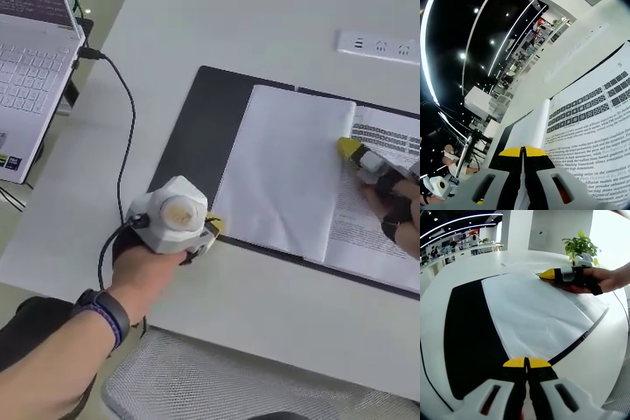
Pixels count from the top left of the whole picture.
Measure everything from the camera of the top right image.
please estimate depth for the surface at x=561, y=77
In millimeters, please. 214 millimeters
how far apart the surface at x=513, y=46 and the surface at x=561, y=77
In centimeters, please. 588.1 centimeters
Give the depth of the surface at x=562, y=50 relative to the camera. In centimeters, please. 32.2 centimeters
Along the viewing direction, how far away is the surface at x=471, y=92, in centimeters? 421.4 centimeters
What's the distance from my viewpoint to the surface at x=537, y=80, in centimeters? 39.8 centimeters
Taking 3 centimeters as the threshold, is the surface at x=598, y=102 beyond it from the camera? yes
